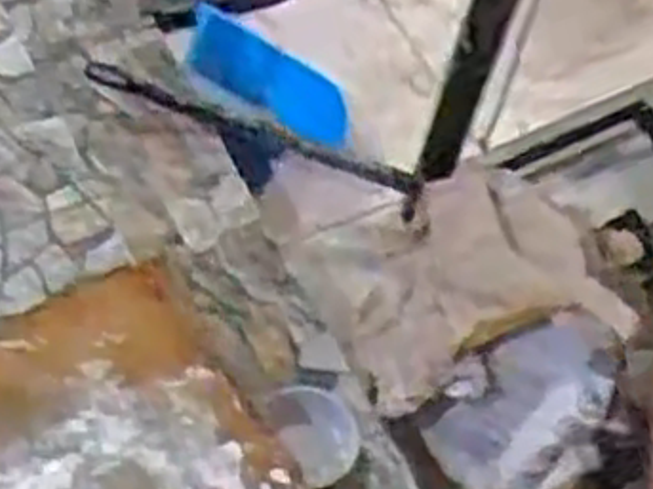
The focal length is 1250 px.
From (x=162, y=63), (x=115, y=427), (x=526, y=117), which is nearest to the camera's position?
(x=115, y=427)

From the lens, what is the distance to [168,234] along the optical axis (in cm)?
146.4

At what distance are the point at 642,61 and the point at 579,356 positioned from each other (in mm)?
663

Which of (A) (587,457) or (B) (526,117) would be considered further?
(B) (526,117)

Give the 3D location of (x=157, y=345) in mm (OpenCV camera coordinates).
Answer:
(-175, 104, 1283)

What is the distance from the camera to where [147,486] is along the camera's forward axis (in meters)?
1.174

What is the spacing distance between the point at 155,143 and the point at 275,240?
19.1 cm

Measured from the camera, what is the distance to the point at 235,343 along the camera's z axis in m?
1.383

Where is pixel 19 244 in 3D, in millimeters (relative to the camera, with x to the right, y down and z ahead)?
(-324, -1, 1301)

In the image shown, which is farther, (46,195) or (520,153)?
(520,153)

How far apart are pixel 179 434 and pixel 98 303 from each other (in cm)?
17.5

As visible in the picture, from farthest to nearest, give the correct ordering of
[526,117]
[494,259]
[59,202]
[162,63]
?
[526,117]
[162,63]
[494,259]
[59,202]

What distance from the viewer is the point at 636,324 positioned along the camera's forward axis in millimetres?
1348

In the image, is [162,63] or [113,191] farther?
[162,63]

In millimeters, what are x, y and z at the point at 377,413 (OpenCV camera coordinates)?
(56, 187, 1389)

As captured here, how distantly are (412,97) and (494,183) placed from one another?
242 mm

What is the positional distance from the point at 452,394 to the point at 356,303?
19.7cm

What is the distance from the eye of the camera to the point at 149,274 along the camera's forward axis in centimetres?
136.9

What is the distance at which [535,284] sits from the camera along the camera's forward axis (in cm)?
142.4

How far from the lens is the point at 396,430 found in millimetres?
1391

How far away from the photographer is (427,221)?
1574 mm

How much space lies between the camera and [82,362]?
4.009 ft

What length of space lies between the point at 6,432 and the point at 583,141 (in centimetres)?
89.9
